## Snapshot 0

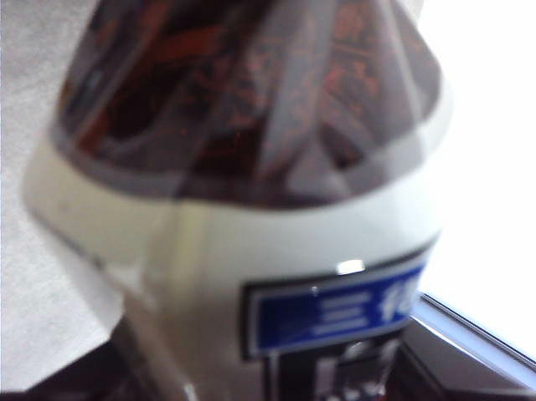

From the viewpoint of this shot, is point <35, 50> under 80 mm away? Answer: No.
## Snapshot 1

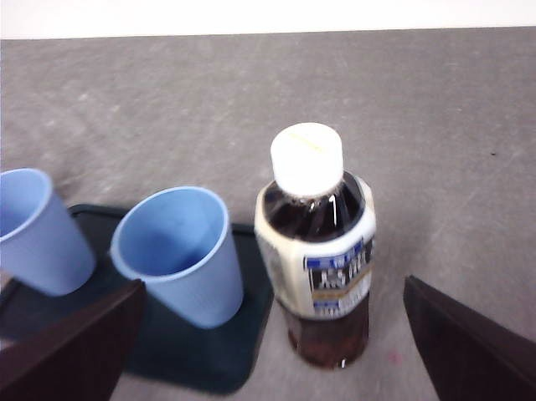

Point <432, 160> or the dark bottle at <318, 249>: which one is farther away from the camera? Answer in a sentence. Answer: Of point <432, 160> and the dark bottle at <318, 249>, the more distant from the viewpoint is point <432, 160>.
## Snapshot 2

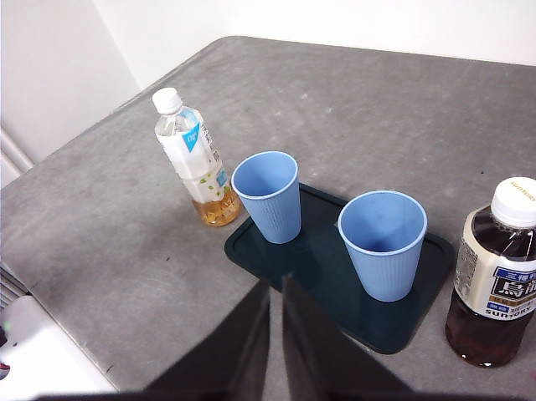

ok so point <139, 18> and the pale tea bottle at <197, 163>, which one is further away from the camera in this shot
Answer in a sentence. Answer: Of point <139, 18> and the pale tea bottle at <197, 163>, the more remote from the camera is point <139, 18>.
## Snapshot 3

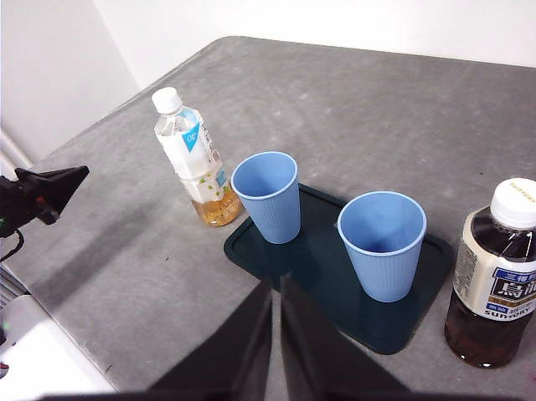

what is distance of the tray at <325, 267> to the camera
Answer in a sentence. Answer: The distance from the camera to the tray at <325, 267> comes out to 470 mm.
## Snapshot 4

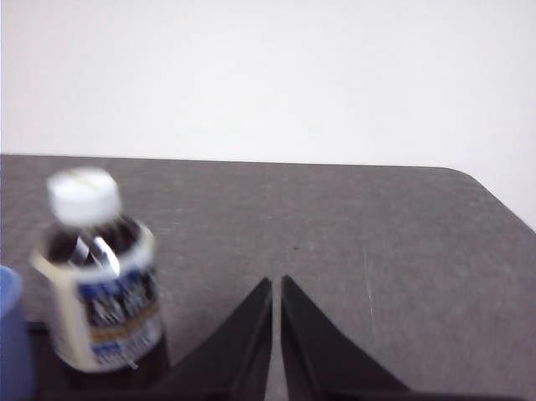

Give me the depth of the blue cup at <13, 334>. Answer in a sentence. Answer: The distance from the camera to the blue cup at <13, 334> is 252 mm.
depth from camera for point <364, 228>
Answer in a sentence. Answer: The distance between the lens and point <364, 228> is 553 mm.
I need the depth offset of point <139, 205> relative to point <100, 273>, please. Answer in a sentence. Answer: Point <139, 205> is farther from the camera than point <100, 273> by 382 mm.
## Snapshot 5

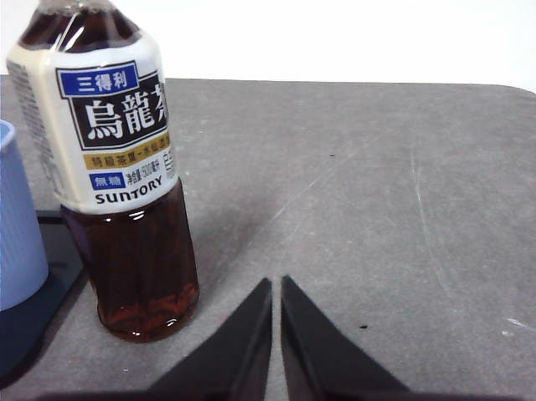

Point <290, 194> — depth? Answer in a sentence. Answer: Seen from the camera, point <290, 194> lies at a depth of 376 mm.
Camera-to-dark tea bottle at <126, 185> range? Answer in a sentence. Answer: In camera coordinates, the dark tea bottle at <126, 185> has a depth of 176 mm.
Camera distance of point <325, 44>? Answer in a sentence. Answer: In this image, the depth of point <325, 44> is roughly 646 mm.
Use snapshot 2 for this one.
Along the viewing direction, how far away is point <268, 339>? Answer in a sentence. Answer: The z-distance from the camera to point <268, 339> is 109 mm.
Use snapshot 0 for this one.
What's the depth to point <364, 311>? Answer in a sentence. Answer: The range from the camera to point <364, 311> is 100 mm.
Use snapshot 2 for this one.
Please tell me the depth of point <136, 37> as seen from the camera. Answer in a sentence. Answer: Measured from the camera, point <136, 37> is 1334 mm away.
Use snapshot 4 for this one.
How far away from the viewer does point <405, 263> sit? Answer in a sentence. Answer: Point <405, 263> appears at a camera distance of 487 mm.
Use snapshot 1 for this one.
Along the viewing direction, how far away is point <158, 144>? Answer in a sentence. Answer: Looking through the camera, point <158, 144> is about 503 mm away.
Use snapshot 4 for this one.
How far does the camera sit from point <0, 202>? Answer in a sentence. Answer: Point <0, 202> sits 556 mm from the camera.
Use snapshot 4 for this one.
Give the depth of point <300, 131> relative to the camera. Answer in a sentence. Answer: From the lens, point <300, 131> is about 719 mm away.
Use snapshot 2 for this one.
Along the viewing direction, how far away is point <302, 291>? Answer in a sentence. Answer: The depth of point <302, 291> is 107 mm.
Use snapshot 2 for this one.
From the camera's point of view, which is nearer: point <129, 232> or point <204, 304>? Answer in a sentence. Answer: In the depth comparison of point <129, 232> and point <204, 304>, the closer one is point <204, 304>.
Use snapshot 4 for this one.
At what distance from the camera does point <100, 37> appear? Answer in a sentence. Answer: The z-distance from the camera to point <100, 37> is 628 mm.
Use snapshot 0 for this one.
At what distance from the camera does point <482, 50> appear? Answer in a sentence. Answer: The camera sees point <482, 50> at a depth of 542 mm.
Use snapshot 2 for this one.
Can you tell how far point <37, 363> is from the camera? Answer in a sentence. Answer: Point <37, 363> sits 474 mm from the camera.
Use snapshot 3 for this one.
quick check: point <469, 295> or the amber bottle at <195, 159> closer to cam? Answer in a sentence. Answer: Of point <469, 295> and the amber bottle at <195, 159>, the camera is closer to point <469, 295>.
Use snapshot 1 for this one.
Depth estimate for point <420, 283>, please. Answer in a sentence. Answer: Point <420, 283> has a depth from the camera of 114 mm.
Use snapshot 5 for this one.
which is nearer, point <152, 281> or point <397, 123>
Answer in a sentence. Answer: In the comparison between point <152, 281> and point <397, 123>, the closer to the camera is point <152, 281>.
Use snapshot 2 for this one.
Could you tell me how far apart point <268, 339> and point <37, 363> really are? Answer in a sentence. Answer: The distance of point <268, 339> from point <37, 363> is about 498 mm.
